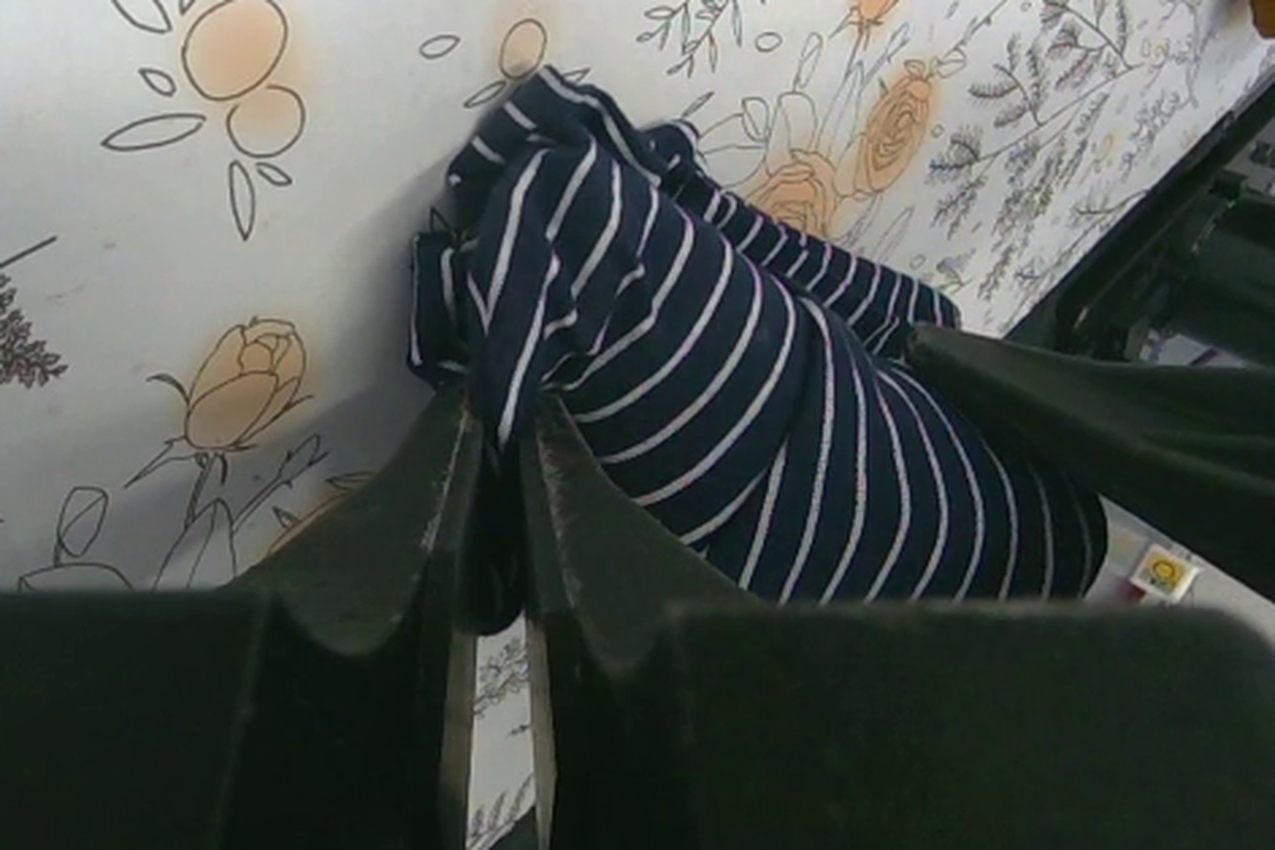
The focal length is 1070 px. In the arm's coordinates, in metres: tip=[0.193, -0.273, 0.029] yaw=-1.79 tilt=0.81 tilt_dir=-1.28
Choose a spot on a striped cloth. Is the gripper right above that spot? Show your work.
Striped cloth: pixel (721, 347)
Spot straight below the gripper: (434, 367)
Error right in the picture ~ 0.022 m
Error up in the picture ~ 0.011 m
Picture right, in the arm's axes = (cos(yaw), sin(yaw)) = (cos(-1.79), sin(-1.79)) = (-0.217, -0.976)
Picture up, in the arm's axes = (-sin(yaw), cos(yaw)) = (0.976, -0.217)
Move = error right * picture right + error up * picture up = 0.022 * (-0.217, -0.976) + 0.011 * (0.976, -0.217) = (0.006, -0.024) m
Goal = tip + move = (0.193, -0.273) + (0.006, -0.024) = (0.199, -0.297) m
Distance to move = sqrt(0.006**2 + (-0.024)**2) = 0.025 m
Lined up (within 0.02 m)? 0.025 >= 0.02, so no
